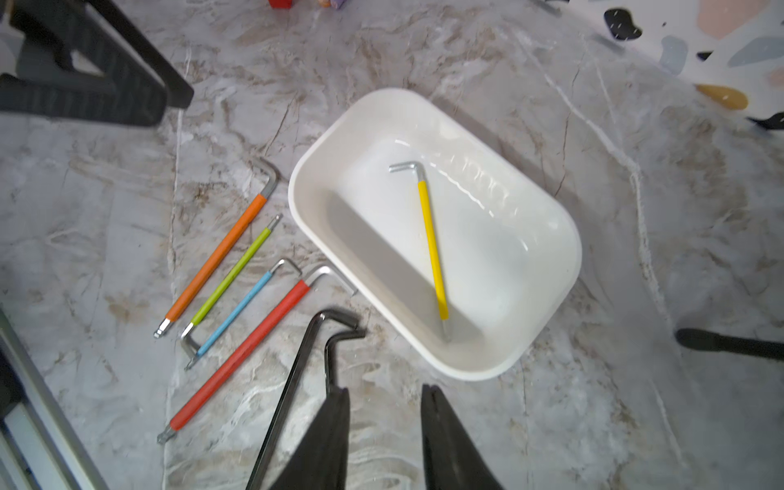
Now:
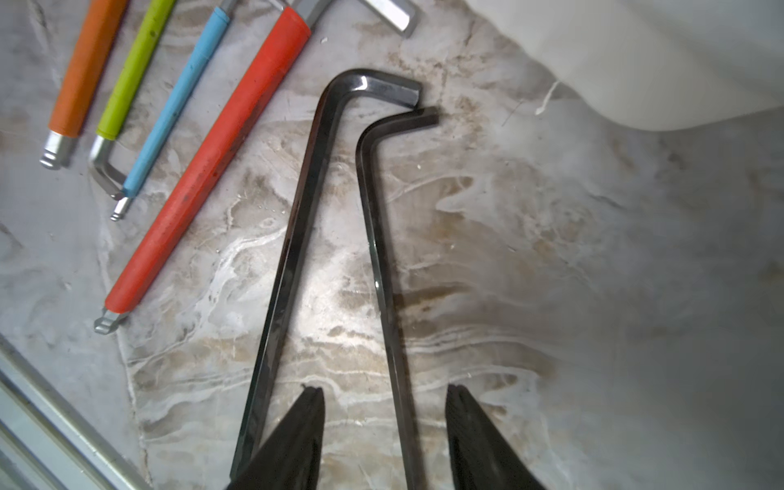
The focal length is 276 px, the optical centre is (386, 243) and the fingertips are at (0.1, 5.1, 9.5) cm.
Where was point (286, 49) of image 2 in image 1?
[299, 294]
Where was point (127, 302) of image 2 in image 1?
[182, 422]
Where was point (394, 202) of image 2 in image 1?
[341, 373]
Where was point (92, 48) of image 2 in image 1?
[201, 279]
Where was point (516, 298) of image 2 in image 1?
[399, 432]
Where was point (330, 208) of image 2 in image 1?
[309, 374]
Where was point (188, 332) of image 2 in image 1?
[213, 444]
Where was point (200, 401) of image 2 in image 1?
out of view
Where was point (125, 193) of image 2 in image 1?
[197, 355]
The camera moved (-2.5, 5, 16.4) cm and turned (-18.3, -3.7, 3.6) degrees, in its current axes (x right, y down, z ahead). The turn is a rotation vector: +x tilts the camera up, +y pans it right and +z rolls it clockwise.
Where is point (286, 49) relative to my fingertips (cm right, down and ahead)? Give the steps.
Same point in image 1: (299, 294)
Lens distortion: small, but non-square pixels can throw off triangulation
Depth ≈ 13.1 cm
Right of the camera ≈ -4.8 cm
Down from the camera ≈ -8.6 cm
From the fingertips = (right, down, depth) − fingertips = (-4.8, -8.6, 13.1) − (0.1, 5.1, 9.5) = (-4.9, -13.7, 3.6) cm
Between the fingers? no
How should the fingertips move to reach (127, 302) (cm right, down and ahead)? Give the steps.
Same point in image 1: (182, 422)
Lens distortion: small
Without the rotation = (182, 422) rotated by (18.3, 3.7, -3.6) degrees = (240, 320)
Shift in x = 240 − 127 = 113 px
Pixels from centre = 240 − 386 = -146 px
Depth = (focal length × move right − pixels from centre × move ahead) ÷ shift = (276 × (-2.5) − (-146) × 16.4) ÷ 113 = (-690 − (-2394.4)) ÷ 113 = 1704.4 ÷ 113 = 15.1 cm
Right of the camera ≈ -14.2 cm
Down from the camera ≈ 3.0 cm
From the fingertips = (right, down, depth) − fingertips = (-14.2, 3.0, 15.1) − (0.1, 5.1, 9.5) = (-14.3, -2.1, 5.6) cm
Between the fingers? no
